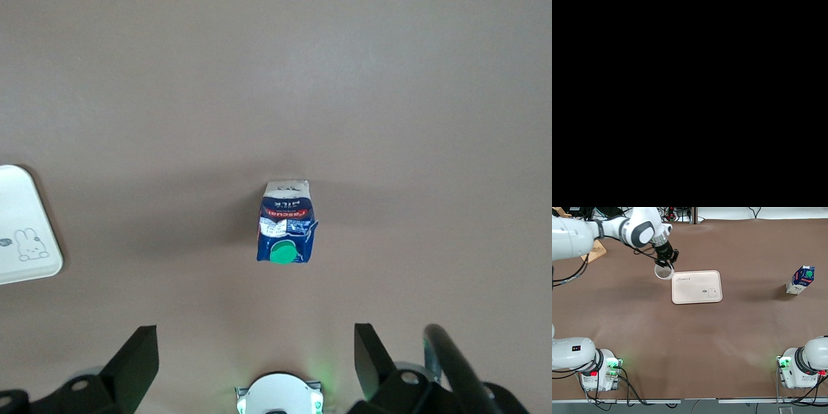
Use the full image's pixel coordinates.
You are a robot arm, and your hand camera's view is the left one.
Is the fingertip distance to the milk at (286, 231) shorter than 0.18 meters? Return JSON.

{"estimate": false}

